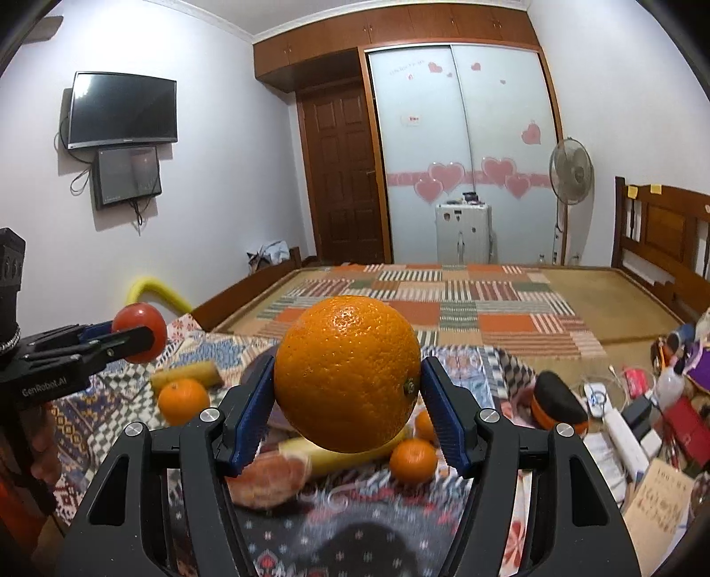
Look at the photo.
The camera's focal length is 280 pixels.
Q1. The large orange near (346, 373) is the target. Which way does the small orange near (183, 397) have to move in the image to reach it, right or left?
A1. right

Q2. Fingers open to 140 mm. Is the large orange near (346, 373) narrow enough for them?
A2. yes

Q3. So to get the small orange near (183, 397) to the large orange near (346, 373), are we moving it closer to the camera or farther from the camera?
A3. closer

